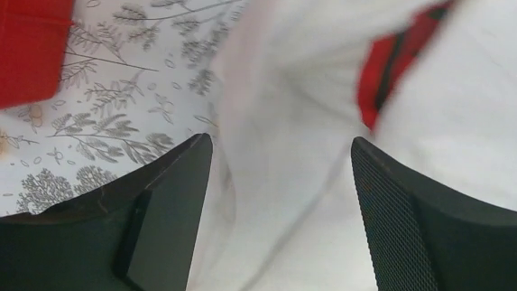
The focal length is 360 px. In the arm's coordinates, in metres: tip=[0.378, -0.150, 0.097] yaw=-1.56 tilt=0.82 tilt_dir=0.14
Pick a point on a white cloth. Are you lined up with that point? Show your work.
White cloth: pixel (482, 116)
Spot straight below the gripper: (297, 122)
Gap right in the image ~ 0.099 m
Gap up in the image ~ 0.009 m
Image right, in the arm's axes = (cos(yaw), sin(yaw)) = (cos(-1.56), sin(-1.56)) = (0.011, -1.000)
Image up, in the arm's axes = (-sin(yaw), cos(yaw)) = (1.000, 0.011)
Move = gap right * image right + gap up * image up = 0.099 * (0.011, -1.000) + 0.009 * (1.000, 0.011) = (0.010, -0.099) m
Goal = tip + move = (0.378, -0.150) + (0.010, -0.099) = (0.388, -0.249) m
Length of the move = sqrt(0.010**2 + (-0.099)**2) = 0.100 m
Lined up (within 0.02 m)? 0.100 >= 0.02, so no
